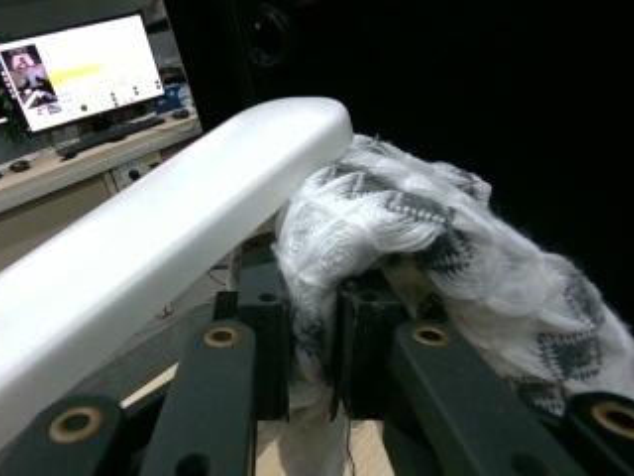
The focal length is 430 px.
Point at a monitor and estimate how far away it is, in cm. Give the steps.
Position in the image: (80, 74)
Opposite edges: (10, 95), (154, 61)
Size in pixels = √((154 - 10)² + (95 - 61)²) = 148 px
Real size ≈ 59.2 cm
Depth = focal length × real size / size in pixels = 430 × 59.2 / 148 = 172.0 cm
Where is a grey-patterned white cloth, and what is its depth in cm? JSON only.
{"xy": [389, 211], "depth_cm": 8.2}
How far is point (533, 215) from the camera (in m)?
1.034
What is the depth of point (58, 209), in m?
1.498
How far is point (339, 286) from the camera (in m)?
0.083
